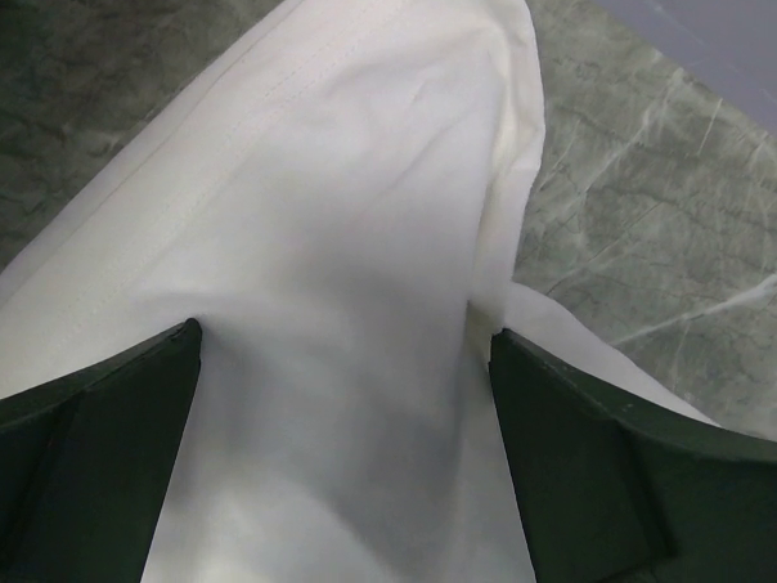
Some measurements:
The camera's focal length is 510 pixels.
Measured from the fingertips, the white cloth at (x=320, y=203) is 0.040 m away.
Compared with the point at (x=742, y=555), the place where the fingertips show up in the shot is higher.
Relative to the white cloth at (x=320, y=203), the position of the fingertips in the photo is lower.
